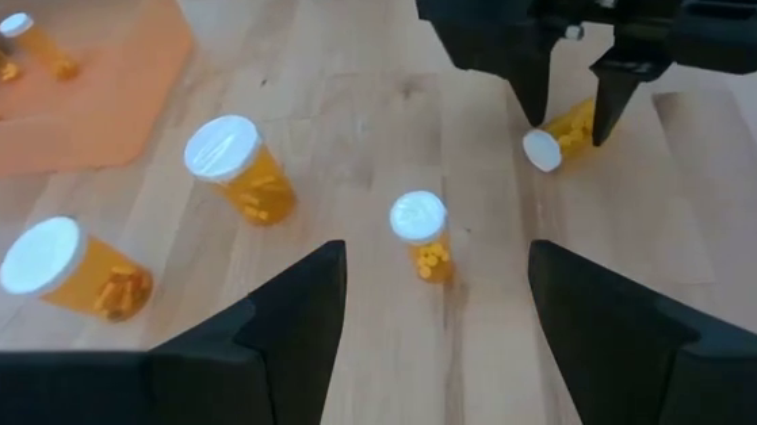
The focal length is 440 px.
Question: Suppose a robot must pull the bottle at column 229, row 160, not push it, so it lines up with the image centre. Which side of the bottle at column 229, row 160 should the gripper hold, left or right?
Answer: right

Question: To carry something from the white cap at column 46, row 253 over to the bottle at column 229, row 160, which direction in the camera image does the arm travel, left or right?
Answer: right

